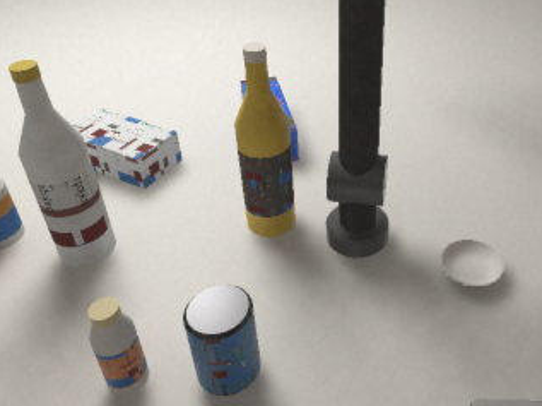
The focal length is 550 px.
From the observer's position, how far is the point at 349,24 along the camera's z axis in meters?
0.623

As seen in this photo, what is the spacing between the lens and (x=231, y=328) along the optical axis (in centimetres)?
62.2

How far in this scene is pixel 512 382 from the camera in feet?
2.123

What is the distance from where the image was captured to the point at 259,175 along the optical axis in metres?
0.803

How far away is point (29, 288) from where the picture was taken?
2.799 feet

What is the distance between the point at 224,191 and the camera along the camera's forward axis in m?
0.976

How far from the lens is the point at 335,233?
0.819 meters

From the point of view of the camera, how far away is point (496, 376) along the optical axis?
0.656m
